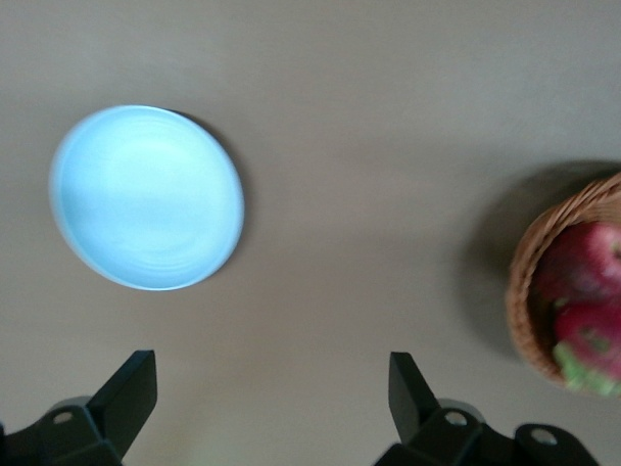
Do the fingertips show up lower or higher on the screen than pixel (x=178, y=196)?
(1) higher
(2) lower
2
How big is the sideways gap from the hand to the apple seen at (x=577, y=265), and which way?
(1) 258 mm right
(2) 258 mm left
1
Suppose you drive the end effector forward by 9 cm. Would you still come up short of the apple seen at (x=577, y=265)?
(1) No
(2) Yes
2
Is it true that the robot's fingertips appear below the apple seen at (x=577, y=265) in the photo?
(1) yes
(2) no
1
